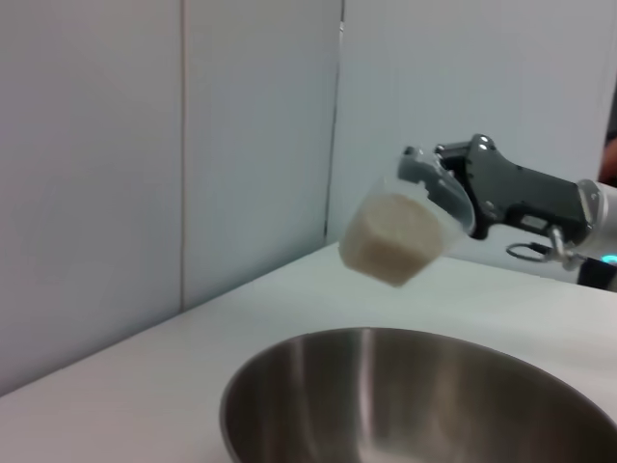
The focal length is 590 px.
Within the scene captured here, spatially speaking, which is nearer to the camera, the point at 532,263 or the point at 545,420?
the point at 545,420

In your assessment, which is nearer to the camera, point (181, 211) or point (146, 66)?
point (146, 66)

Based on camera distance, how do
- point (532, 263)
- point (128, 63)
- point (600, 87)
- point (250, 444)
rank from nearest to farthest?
point (250, 444), point (128, 63), point (600, 87), point (532, 263)

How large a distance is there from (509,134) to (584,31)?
0.16m

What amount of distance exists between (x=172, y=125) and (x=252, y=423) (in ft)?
1.14

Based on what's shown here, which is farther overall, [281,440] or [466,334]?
[466,334]

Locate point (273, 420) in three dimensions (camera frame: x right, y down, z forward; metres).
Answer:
(-0.018, 0.118, 0.373)

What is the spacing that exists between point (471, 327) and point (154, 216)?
367mm

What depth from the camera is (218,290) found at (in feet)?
2.38

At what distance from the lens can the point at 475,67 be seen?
0.84m

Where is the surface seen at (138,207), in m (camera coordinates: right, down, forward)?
(-0.159, -0.025, 0.574)

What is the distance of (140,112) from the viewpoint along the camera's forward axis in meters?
0.55

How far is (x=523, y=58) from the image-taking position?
2.672ft

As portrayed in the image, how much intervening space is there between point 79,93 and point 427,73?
21.58 inches

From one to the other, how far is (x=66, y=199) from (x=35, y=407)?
16.8cm

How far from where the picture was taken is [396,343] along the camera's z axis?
0.43 metres

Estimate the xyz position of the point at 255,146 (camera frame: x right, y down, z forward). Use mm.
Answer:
(-59, -111, 746)

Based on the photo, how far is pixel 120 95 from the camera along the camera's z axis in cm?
52.8

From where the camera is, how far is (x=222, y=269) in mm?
727

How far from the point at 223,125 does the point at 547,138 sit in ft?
1.50

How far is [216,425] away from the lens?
0.45 metres

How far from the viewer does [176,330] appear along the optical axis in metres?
0.61

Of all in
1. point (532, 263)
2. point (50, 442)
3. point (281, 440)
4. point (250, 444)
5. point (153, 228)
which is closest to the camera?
point (250, 444)
